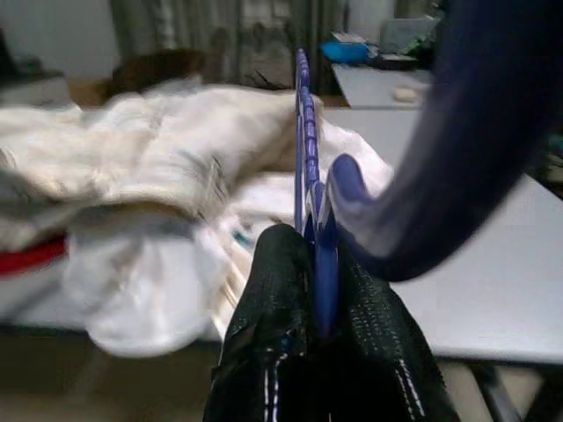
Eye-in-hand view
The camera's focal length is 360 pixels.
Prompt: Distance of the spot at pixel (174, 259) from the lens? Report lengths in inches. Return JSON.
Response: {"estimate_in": 11.5}

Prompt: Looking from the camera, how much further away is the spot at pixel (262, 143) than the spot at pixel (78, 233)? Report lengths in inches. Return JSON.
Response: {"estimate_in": 2.4}

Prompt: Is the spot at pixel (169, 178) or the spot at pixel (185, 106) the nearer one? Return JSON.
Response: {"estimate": "spot at pixel (169, 178)"}

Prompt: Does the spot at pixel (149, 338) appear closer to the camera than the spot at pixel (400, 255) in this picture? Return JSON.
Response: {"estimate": false}

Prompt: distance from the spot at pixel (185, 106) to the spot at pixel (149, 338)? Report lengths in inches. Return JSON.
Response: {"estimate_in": 10.7}

